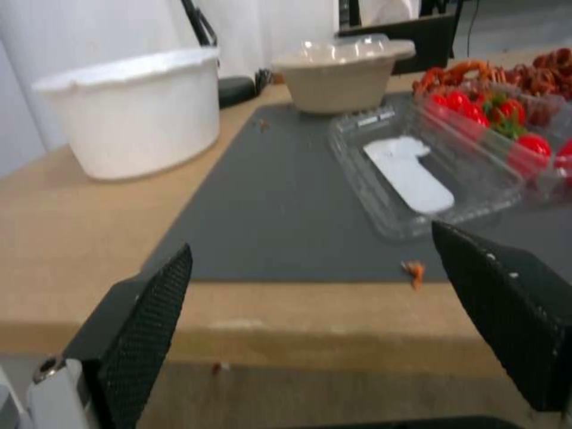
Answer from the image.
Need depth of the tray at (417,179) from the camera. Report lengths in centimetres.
approximately 25.2 cm
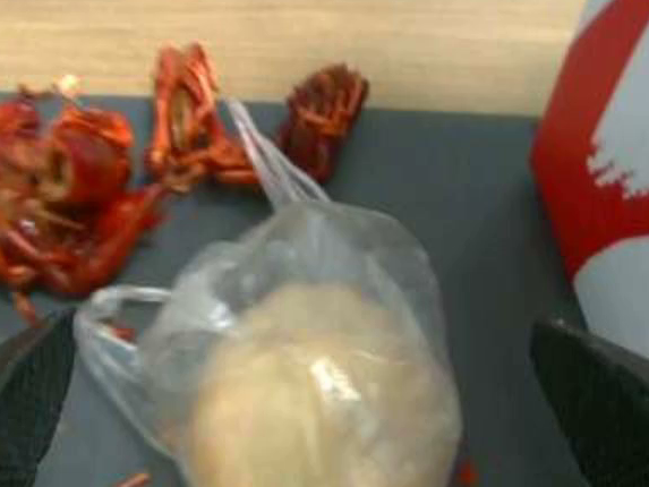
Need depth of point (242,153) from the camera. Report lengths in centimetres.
approximately 25.9 cm
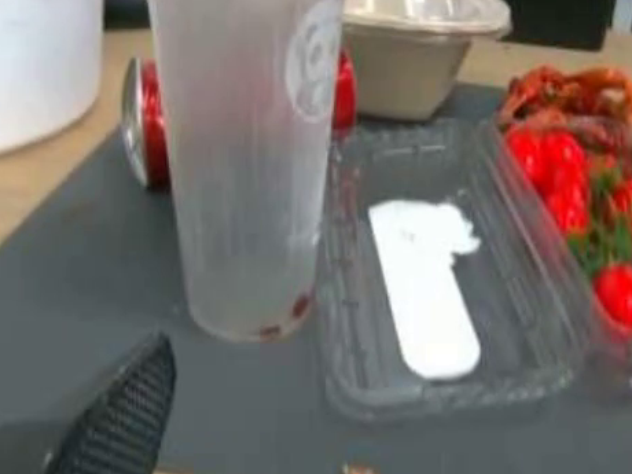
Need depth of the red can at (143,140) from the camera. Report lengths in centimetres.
approximately 36.8 cm
